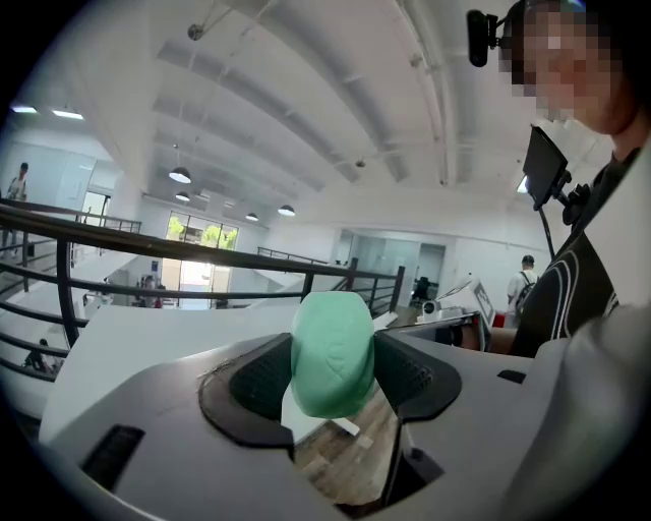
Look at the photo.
What depth does the camera see the spot at pixel x=324, y=245 at (centimetres)?
586
The spot at pixel x=245, y=157 — depth (centimetres)?
407
Which is closer to where the photo was taken from, the spot at pixel x=262, y=317 or the spot at pixel x=427, y=222?
spot at pixel x=262, y=317
Any idea how far the spot at pixel x=427, y=222 is from the spot at pixel x=218, y=171 (centimetres)?
741
